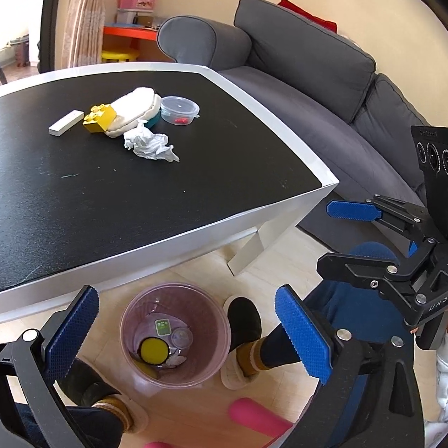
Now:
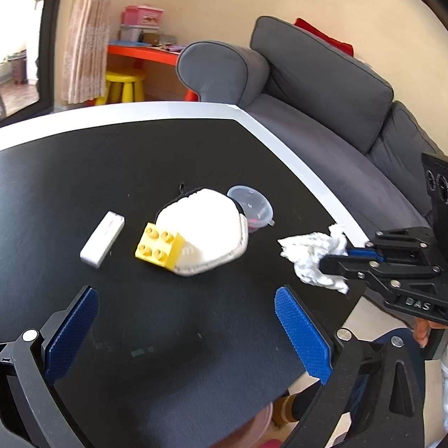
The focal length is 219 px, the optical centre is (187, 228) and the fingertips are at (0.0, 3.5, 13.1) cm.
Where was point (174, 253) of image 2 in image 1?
[107, 119]
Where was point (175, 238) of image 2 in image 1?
[107, 108]
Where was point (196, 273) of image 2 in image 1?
[121, 132]
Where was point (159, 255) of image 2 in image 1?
[94, 116]
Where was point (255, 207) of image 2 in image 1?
[184, 106]
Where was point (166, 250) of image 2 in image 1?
[99, 114]
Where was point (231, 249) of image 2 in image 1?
[143, 111]
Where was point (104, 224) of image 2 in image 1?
[68, 115]
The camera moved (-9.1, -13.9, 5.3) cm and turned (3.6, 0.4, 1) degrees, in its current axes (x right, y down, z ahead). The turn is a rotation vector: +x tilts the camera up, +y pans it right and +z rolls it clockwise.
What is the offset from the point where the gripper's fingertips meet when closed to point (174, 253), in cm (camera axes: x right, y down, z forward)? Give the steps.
Match in image 1: (107, 119)
Lens distortion: too large to triangulate
Depth: about 18.5 cm
Right of the camera = (x - centre x) * depth / focal length = (174 - 187) * 18.5 / 219 = -1.1 cm
Down from the camera = (y - centre y) * depth / focal length = (253 - 228) * 18.5 / 219 = 2.1 cm
Offset = (right, down, depth) - fingertips = (-1.1, 2.1, 18.5) - (0.0, 3.5, 13.1) = (-1.1, -1.4, 5.4) cm
Between the fingers? no
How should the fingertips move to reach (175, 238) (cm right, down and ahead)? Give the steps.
Match in image 1: (107, 108)
Lens distortion: too large to triangulate
Depth: about 18.2 cm
Right of the camera = (x - centre x) * depth / focal length = (175 - 187) * 18.2 / 219 = -1.0 cm
Down from the camera = (y - centre y) * depth / focal length = (238 - 228) * 18.2 / 219 = 0.8 cm
Offset = (right, down, depth) - fingertips = (-1.0, 0.8, 18.2) - (0.0, 3.5, 13.1) = (-1.0, -2.7, 5.1) cm
Between the fingers? no
